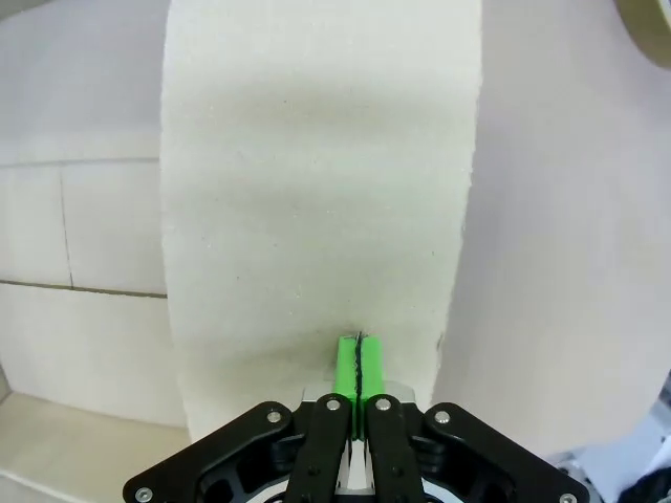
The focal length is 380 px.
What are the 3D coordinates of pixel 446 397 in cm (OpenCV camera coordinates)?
(8.8, 11.1, 28.6)

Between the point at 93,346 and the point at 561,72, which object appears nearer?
the point at 561,72

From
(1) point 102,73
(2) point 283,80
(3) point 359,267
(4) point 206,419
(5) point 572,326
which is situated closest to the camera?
(2) point 283,80

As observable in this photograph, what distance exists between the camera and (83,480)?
0.687 ft

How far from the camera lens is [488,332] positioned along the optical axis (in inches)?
10.60

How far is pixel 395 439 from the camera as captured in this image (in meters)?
0.088

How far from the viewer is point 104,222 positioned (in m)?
0.227

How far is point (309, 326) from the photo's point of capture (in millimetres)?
137

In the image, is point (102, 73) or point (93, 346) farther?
point (93, 346)

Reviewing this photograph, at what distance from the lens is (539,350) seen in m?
0.279

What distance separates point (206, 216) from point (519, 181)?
0.207 m

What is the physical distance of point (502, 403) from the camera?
29.3cm

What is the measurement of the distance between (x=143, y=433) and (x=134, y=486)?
252 millimetres

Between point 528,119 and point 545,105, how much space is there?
0.019 meters

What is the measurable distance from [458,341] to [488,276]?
0.175 ft

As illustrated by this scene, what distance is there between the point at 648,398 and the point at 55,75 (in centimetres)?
64.8

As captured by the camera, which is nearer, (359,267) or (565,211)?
(359,267)

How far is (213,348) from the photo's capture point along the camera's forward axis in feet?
0.452

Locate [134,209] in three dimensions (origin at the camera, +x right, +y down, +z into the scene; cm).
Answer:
(-13.3, -3.3, 22.6)

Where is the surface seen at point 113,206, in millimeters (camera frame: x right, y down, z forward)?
(-149, -35, 224)

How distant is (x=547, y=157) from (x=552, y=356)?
16.5cm

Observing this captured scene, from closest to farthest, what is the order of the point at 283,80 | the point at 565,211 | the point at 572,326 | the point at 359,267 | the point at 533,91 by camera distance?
the point at 283,80
the point at 359,267
the point at 533,91
the point at 565,211
the point at 572,326

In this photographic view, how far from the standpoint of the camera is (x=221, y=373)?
142 mm
